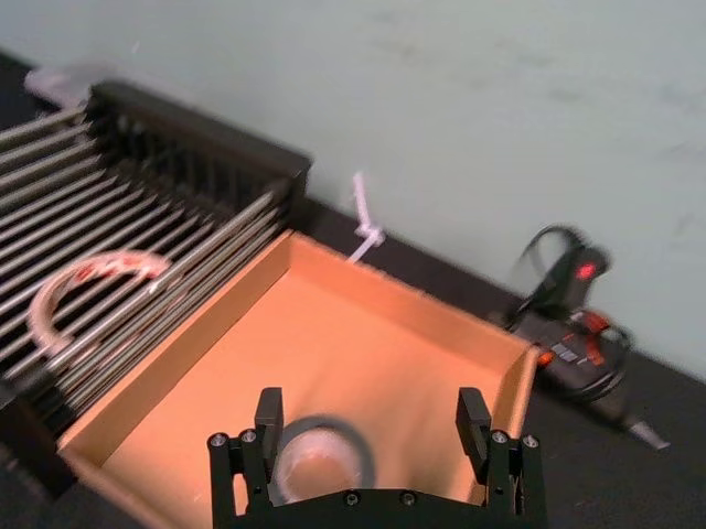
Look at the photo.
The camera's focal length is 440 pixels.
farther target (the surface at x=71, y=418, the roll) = The roll
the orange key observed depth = Not in view
